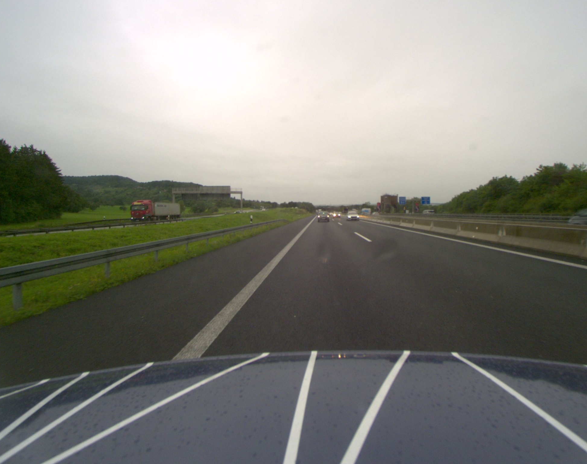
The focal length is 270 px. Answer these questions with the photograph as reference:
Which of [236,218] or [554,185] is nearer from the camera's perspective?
[236,218]

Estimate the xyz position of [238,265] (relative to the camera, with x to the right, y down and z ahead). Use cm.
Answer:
(-170, 107, 911)

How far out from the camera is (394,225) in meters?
26.2

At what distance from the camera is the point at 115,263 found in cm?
728

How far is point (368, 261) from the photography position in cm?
877

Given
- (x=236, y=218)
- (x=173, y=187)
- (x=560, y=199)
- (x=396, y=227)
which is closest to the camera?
(x=396, y=227)

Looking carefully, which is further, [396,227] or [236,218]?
[236,218]

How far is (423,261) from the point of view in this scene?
8.40 meters

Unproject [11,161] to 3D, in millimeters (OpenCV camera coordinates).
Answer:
(-53469, -13670, 56250)

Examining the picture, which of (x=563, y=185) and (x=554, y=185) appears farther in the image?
(x=554, y=185)

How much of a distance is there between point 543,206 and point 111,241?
239 feet

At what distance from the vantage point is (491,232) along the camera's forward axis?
36.9ft

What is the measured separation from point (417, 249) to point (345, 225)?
18.8m

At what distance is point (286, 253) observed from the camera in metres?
11.2

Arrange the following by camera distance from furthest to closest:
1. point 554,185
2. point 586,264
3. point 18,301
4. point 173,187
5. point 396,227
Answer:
point 173,187 → point 554,185 → point 396,227 → point 586,264 → point 18,301

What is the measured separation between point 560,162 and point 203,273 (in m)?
83.4

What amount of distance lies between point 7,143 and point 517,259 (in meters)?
79.8

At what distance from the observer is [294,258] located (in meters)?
9.94

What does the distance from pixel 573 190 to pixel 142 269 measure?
72.5 metres

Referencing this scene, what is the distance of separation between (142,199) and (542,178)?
84369 mm

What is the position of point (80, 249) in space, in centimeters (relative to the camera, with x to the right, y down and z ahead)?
(-794, 64, 1111)

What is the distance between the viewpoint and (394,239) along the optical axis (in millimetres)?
14354

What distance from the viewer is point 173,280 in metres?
7.56
